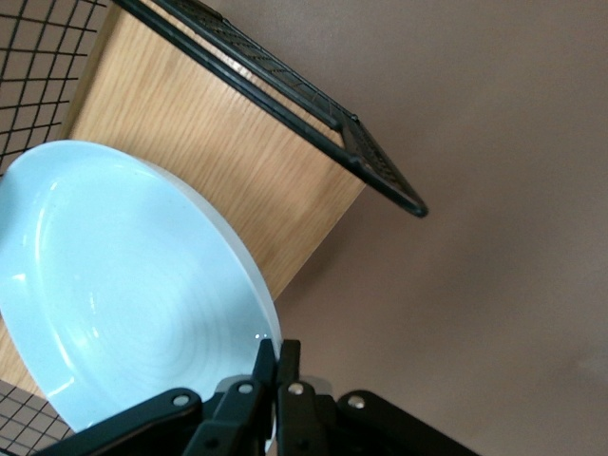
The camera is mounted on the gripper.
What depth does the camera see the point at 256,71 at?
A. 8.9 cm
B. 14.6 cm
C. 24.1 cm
B
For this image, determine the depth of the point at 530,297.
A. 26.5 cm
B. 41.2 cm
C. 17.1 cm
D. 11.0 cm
B
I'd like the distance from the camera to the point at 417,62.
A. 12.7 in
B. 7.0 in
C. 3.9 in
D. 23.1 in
A
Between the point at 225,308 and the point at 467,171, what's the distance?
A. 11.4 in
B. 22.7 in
A
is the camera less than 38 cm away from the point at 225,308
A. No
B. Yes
B
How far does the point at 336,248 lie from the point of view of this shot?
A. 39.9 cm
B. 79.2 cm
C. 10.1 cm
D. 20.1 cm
A
